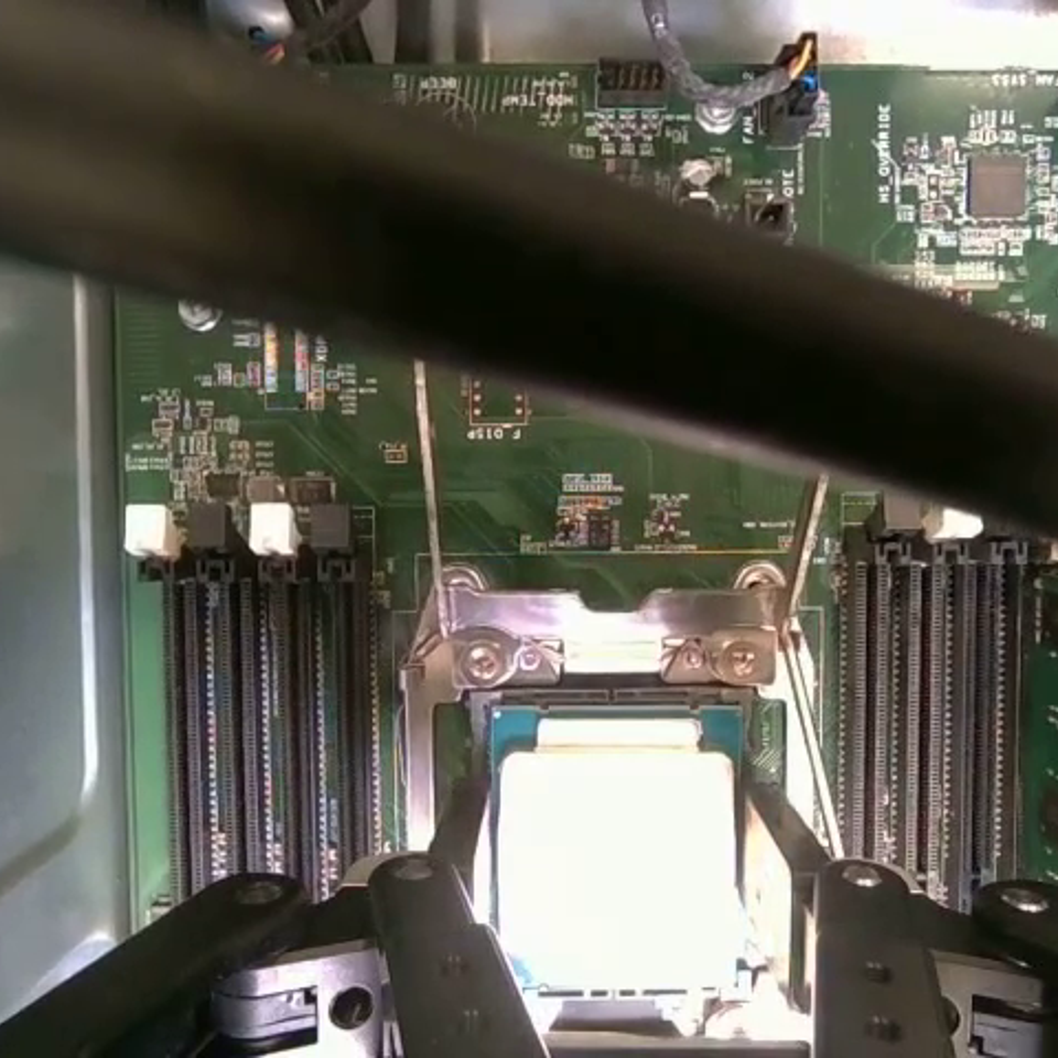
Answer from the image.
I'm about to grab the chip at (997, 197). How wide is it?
0.4 inches
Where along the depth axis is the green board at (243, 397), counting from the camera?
6.2 inches
